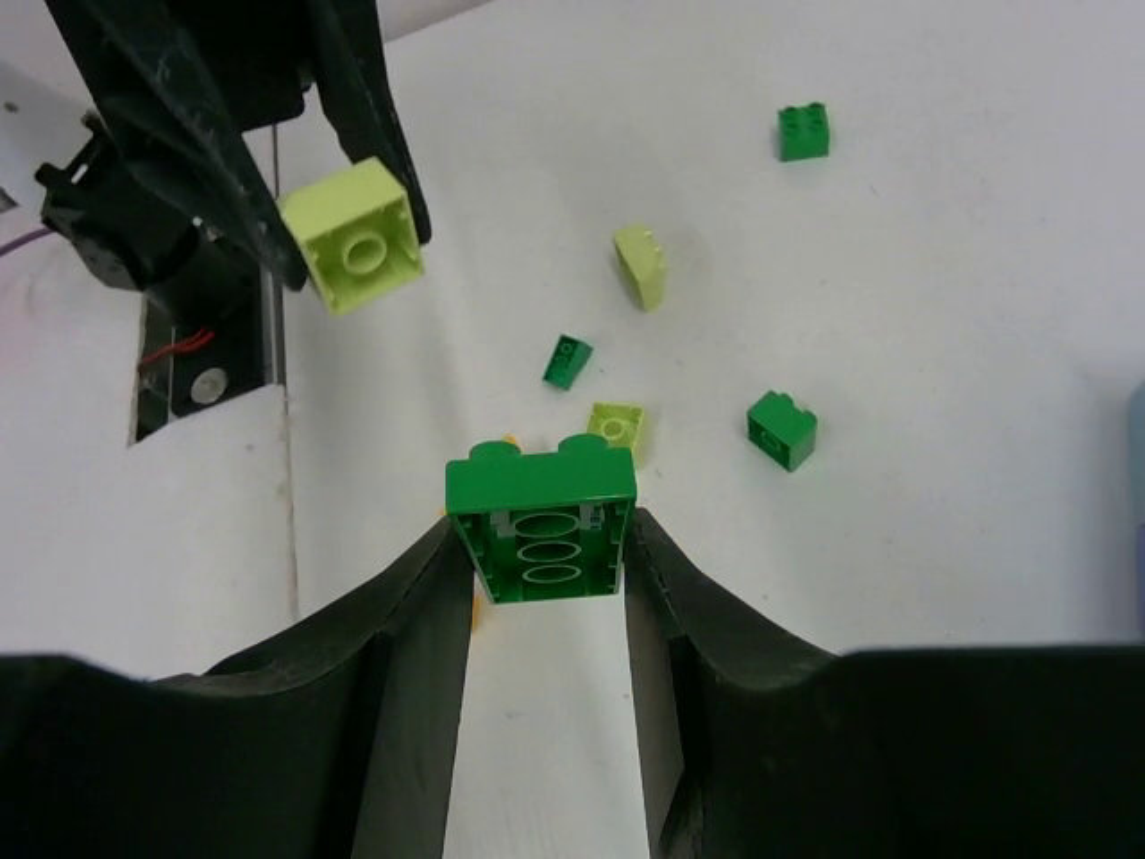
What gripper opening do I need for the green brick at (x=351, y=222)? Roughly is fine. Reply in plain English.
The green brick at (x=351, y=222): about 3 cm.
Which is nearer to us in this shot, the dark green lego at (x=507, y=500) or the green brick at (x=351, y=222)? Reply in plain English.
The dark green lego is nearer the lens.
